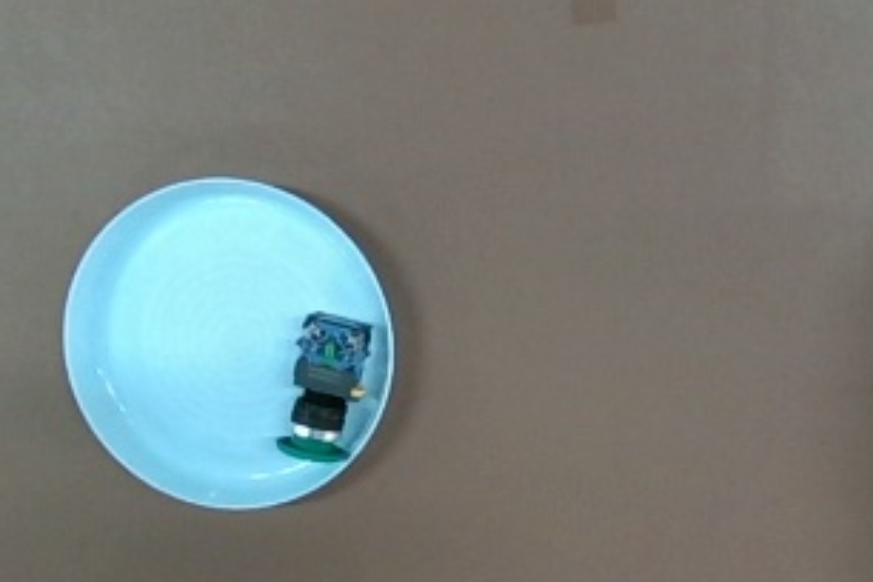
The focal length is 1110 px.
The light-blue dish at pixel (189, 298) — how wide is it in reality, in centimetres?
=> 18.2 centimetres
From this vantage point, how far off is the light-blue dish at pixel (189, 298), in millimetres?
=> 615 millimetres
